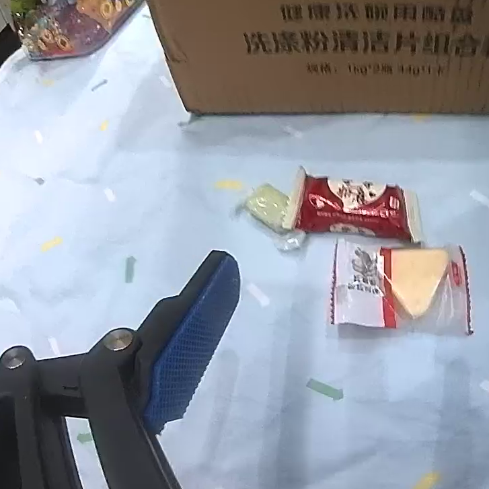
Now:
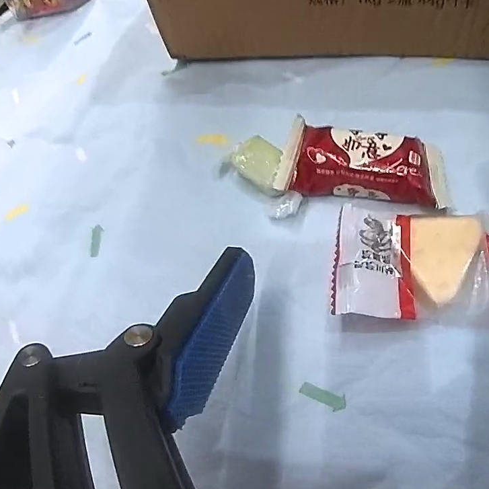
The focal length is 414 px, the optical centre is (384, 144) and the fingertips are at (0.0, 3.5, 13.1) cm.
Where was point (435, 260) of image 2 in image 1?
[411, 282]
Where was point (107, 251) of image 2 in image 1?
[141, 278]
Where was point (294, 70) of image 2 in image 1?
[294, 125]
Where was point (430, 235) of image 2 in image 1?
[407, 263]
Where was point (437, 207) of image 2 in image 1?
[413, 241]
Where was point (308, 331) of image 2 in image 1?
[312, 338]
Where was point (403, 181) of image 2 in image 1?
[385, 221]
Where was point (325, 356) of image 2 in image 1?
[326, 357]
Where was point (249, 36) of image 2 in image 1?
[256, 96]
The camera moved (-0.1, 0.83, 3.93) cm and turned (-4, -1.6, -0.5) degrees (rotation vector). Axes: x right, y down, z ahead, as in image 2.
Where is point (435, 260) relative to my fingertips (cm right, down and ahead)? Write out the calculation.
In image 1: (411, 282)
Lens distortion: small
With the camera's turn undone = (411, 282) rotated by (4, 1.6, 0.5) degrees = (421, 251)
Disparity in x = 421 − 435 = -14 px
Pixels from centre = 421 − 384 = 37 px
Depth = (focal length × move right − pixels from centre × move ahead) / disparity = (414 × (-0.1) − 37 × 3.93) / (-14) = (-41.4 − 145.41) / (-14) = -186.81 / (-14) = 13.3 cm
Right of the camera ≈ 1.7 cm
Down from the camera ≈ 3.9 cm
Offset = (right, down, depth) − fingertips = (1.7, 3.9, 13.3) − (0.0, 3.5, 13.1) = (1.7, 0.4, 0.2) cm
If I closed now, would that point be between the fingertips? yes
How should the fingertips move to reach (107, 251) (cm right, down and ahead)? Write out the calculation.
In image 1: (141, 278)
Lens distortion: too large to triangulate
Estimated depth ≈ 13.9 cm
Right of the camera ≈ -11.4 cm
Down from the camera ≈ 4.4 cm
Offset = (right, down, depth) − fingertips = (-11.4, 4.4, 13.9) − (0.0, 3.5, 13.1) = (-11.4, 0.9, 0.8) cm
If I closed now, would that point be between the fingertips? no
